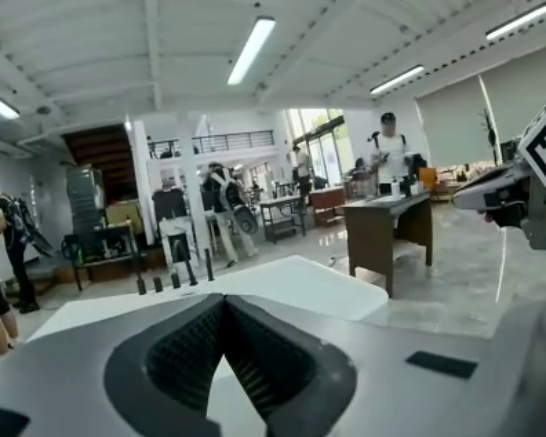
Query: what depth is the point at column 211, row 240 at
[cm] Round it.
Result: about 330cm
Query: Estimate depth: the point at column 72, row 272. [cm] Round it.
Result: about 231cm
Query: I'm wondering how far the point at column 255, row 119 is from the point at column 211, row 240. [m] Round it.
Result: about 3.36m
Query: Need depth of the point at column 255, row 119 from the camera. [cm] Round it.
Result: about 490cm
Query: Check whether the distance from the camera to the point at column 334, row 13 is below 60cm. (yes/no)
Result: no
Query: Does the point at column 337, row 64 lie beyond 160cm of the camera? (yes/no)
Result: yes
